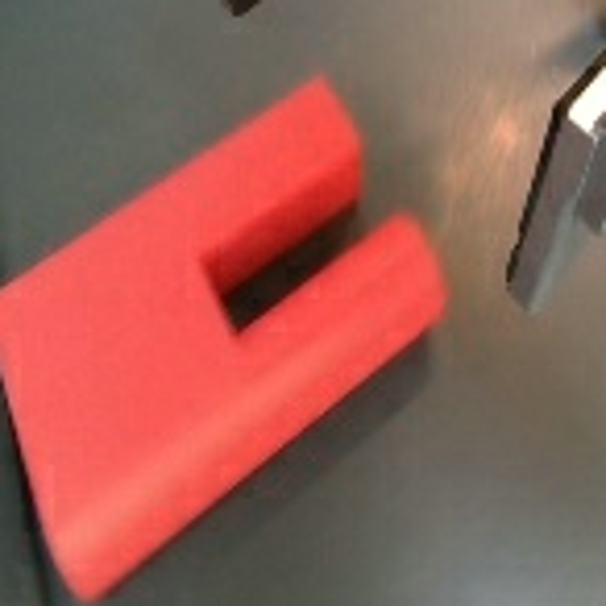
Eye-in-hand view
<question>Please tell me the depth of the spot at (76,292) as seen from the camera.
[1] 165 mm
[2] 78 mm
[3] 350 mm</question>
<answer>1</answer>
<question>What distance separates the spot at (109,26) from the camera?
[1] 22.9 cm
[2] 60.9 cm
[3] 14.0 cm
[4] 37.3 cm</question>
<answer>1</answer>
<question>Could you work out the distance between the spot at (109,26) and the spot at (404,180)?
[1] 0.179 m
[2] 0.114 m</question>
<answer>2</answer>
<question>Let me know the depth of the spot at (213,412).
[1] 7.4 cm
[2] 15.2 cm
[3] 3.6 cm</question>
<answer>2</answer>
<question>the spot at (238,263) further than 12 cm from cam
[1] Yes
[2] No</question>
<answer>1</answer>
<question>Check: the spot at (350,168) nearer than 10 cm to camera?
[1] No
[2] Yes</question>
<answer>1</answer>
